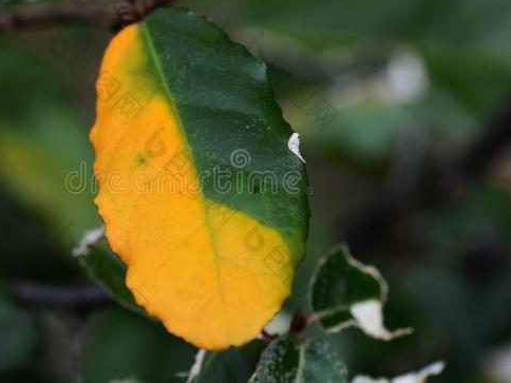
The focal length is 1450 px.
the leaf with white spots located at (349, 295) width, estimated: 1.3 centimeters
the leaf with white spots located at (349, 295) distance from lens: 23.7 centimeters
